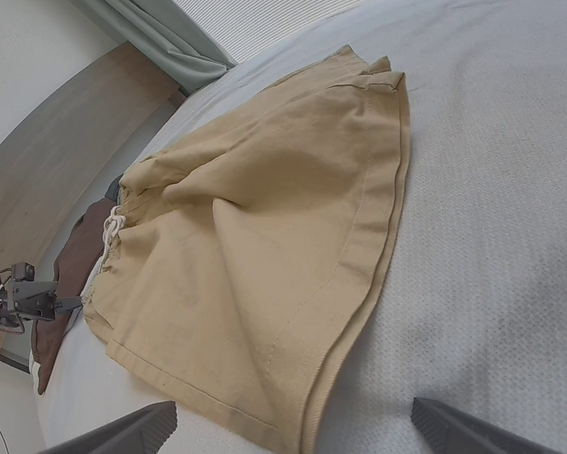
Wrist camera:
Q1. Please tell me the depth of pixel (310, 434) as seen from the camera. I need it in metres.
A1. Approx. 0.062 m

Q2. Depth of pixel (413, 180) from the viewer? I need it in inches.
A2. Approx. 5.0 in

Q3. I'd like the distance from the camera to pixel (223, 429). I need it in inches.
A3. Approx. 3.9 in

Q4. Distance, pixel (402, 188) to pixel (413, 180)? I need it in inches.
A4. Approx. 0.4 in

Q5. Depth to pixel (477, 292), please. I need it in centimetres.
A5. Approx. 7.7 cm

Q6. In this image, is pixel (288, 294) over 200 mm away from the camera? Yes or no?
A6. No

